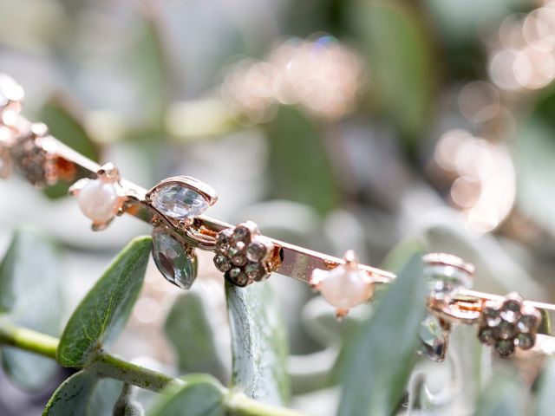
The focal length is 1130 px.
Input: In the real world, how long is the thick fleshy leaf near (106, 306)? Tell me briefly.
Output: Around 1.6cm, longest side.
Input: From this vantage point, how far off is the pearl bead near (346, 287)? Tell me briefly.
Output: 12.6cm from the camera.
Input: Need depth of the thick fleshy leaf near (106, 306) from the camera. Tell me briefly.
Output: I'd estimate 11.8cm.
